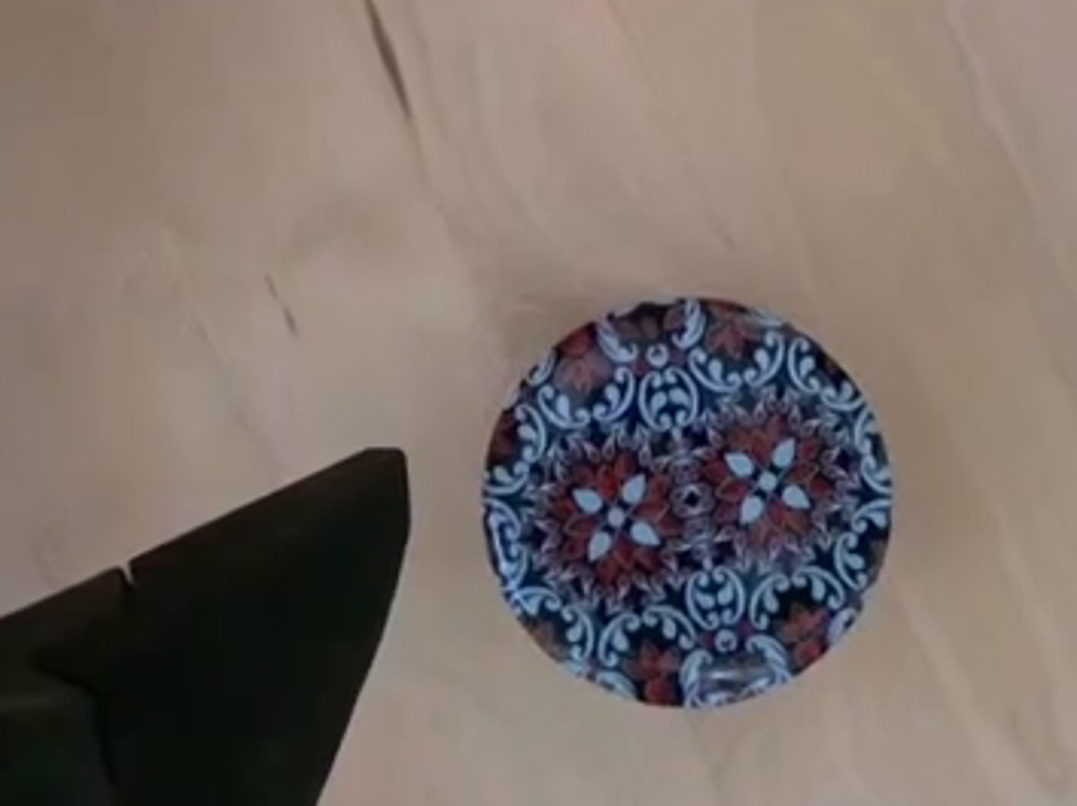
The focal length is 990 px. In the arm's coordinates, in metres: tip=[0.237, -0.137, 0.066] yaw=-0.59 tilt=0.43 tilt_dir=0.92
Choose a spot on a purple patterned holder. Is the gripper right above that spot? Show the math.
Purple patterned holder: pixel (689, 485)
Spot straight below the gripper: (721, 472)
Error right in the image: about -0.005 m
Error up in the image: about -0.001 m
Image right, in the arm's axes = (cos(yaw), sin(yaw)) = (cos(-0.59), sin(-0.59)) = (0.831, -0.556)
Image up, in the arm's axes = (-sin(yaw), cos(yaw)) = (0.556, 0.831)
Move = error right * image right + error up * image up = -0.005 * (0.831, -0.556) + (-0.001) * (0.556, 0.831) = (-0.005, 0.002) m
Goal = tip + move = (0.237, -0.137) + (-0.005, 0.002) = (0.232, -0.135) m
Distance to move = sqrt((-0.005)^2 + 0.002^2) = 0.005 m
Lined up (within 0.02 m)? 0.005 < 0.02, so yes
